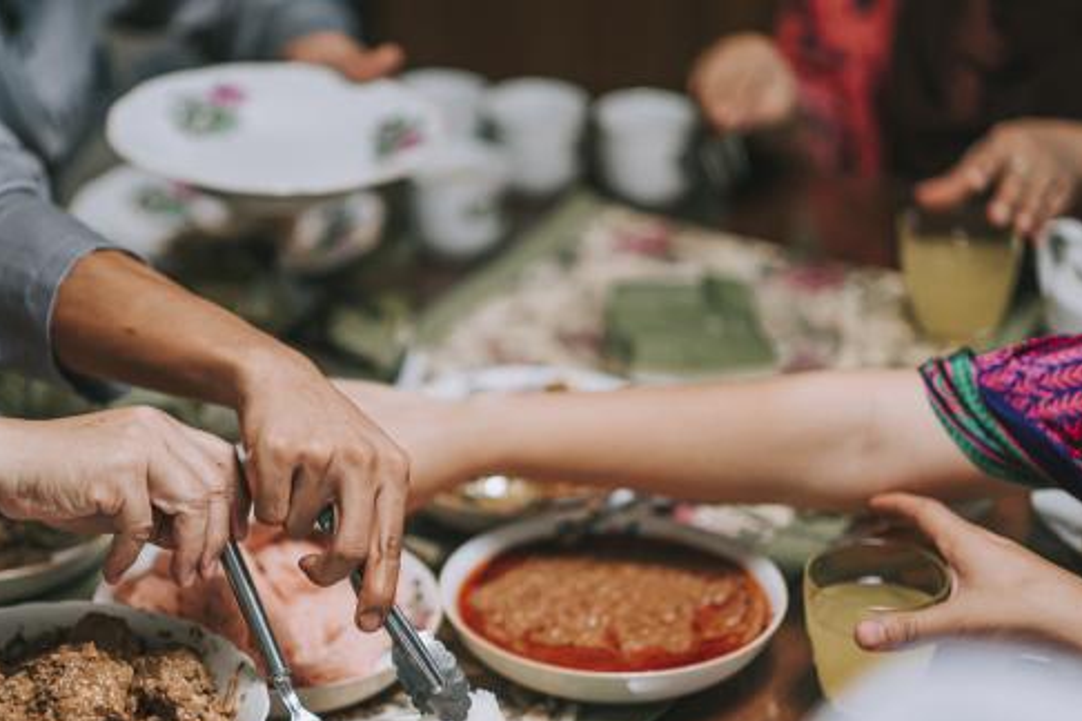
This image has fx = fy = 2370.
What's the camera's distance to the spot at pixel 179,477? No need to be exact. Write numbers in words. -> four feet
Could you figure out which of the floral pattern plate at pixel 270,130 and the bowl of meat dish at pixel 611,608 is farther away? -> the floral pattern plate
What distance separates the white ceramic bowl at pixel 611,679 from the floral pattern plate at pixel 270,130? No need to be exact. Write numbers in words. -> two feet
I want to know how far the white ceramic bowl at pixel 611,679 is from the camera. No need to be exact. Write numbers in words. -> five feet
